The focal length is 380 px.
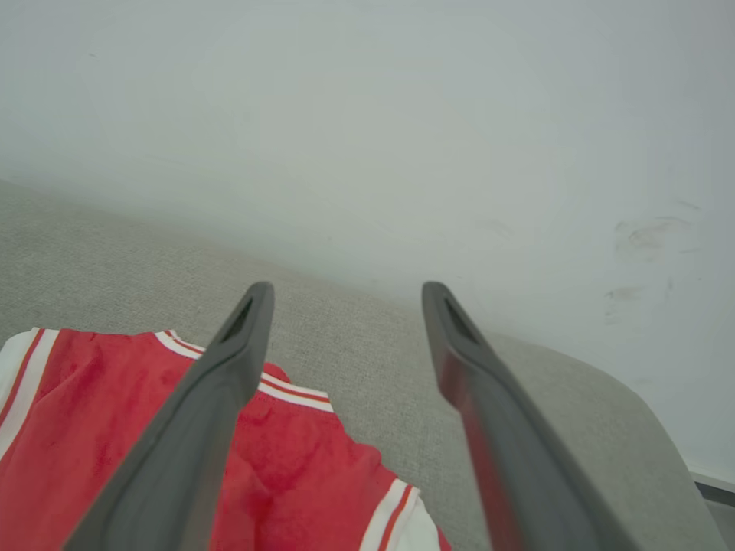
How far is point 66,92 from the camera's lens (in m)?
0.562

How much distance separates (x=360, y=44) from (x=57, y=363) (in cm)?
46.1

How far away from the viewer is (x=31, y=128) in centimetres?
61.0

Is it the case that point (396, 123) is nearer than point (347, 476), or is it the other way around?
point (347, 476)

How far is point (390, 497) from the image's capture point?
0.749 feet

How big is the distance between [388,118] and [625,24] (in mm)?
276

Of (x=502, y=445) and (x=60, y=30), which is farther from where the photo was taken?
(x=60, y=30)

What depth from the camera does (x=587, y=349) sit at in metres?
0.612

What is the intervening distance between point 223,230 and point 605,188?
57.4 centimetres

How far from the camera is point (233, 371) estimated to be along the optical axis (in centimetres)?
8.0

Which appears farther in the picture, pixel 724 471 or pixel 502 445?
pixel 724 471

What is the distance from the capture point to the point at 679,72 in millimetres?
417

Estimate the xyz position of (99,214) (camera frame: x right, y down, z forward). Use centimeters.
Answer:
(-36.1, -8.2, 47.3)

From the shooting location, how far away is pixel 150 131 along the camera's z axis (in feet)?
1.861

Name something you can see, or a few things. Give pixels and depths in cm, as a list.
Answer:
- garment (69, 428): 20.5 cm

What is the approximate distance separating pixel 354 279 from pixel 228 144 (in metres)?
0.291

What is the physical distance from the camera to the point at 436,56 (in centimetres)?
45.2

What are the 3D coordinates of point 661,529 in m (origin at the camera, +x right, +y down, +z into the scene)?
(0.224, 0.195, 0.287)
